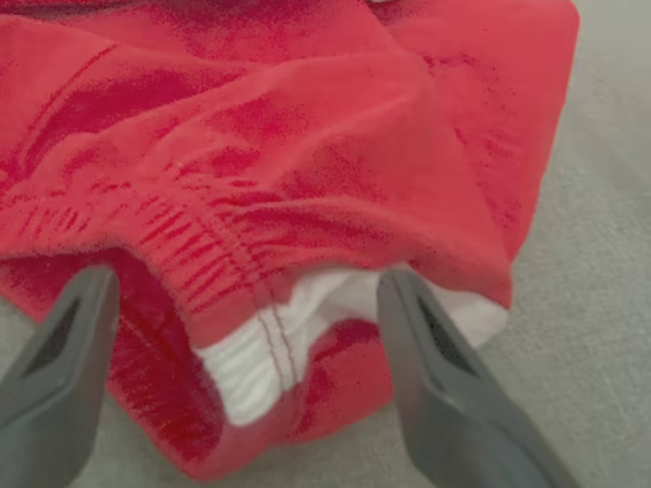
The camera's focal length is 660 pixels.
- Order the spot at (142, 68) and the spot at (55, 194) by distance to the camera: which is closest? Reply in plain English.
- The spot at (55, 194), it seems.
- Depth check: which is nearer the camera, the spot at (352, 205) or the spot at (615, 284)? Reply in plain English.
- the spot at (352, 205)
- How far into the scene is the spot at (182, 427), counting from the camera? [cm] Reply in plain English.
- Its depth is about 14.2 cm.
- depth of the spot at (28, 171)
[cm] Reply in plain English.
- The spot at (28, 171) sits about 15.4 cm away.
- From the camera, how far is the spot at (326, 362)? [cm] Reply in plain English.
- It's about 14.0 cm away.
